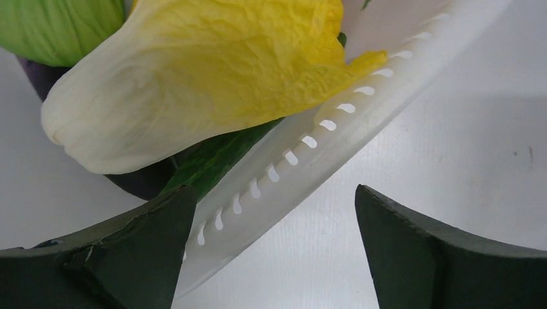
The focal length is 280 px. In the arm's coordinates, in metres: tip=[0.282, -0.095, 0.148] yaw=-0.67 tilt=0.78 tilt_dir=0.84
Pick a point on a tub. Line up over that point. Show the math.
Tub: at (335, 128)
Going straight down, the gripper lands at: (274, 191)
Offset right in the picture ≈ 0.028 m
Offset up in the picture ≈ 0.034 m
Picture right, in the arm's axes = (cos(yaw), sin(yaw)) = (cos(-0.67), sin(-0.67)) = (0.784, -0.621)
Picture up, in the arm's axes = (-sin(yaw), cos(yaw)) = (0.621, 0.784)
Move = offset right · picture right + offset up · picture up = 0.028 · (0.784, -0.621) + 0.034 · (0.621, 0.784) = (0.043, 0.009) m
Target = tip + move = (0.282, -0.095) + (0.043, 0.009) = (0.325, -0.086) m
Distance to move = √(0.043² + 0.009²) = 0.044 m
Lined up before moving (within 0.02 m)? 0.044 ≥ 0.02, so no
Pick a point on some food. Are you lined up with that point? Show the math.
Food: at (193, 84)
Going straight down, the gripper lands at: (274, 191)
Offset right in the picture ≈ -0.040 m
Offset up in the picture ≈ 0.056 m
Picture right, in the arm's axes = (cos(yaw), sin(yaw)) = (cos(-0.67), sin(-0.67)) = (0.784, -0.621)
Picture up, in the arm's axes = (-sin(yaw), cos(yaw)) = (0.621, 0.784)
Move = offset right · picture right + offset up · picture up = -0.040 · (0.784, -0.621) + 0.056 · (0.621, 0.784) = (0.003, 0.069) m
Target = tip + move = (0.282, -0.095) + (0.003, 0.069) = (0.285, -0.026) m
Distance to move = √(0.003² + 0.069²) = 0.069 m
Lined up (within 0.02 m)? 0.069 ≥ 0.02, so no
